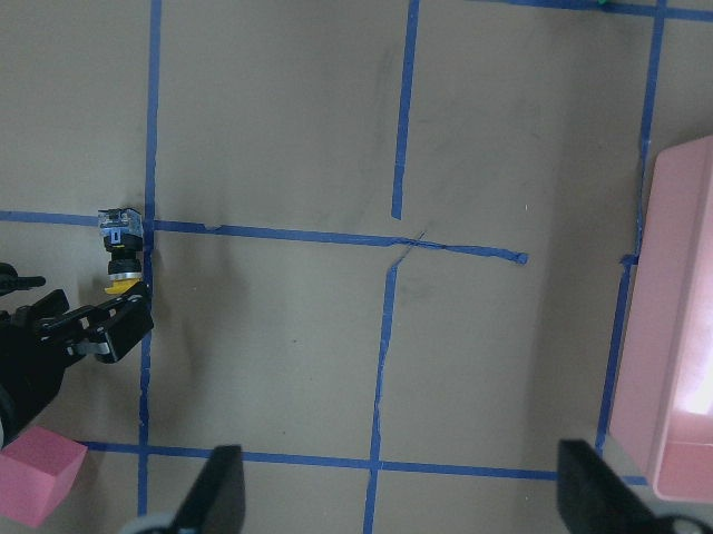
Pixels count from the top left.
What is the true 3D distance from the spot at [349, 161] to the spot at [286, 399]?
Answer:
253 millimeters.
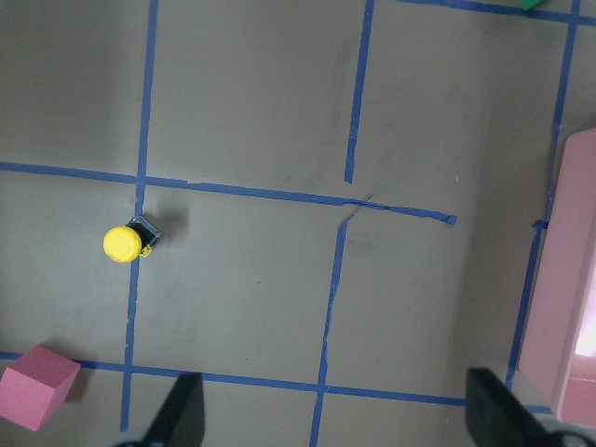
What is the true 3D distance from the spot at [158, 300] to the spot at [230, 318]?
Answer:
91 millimeters.
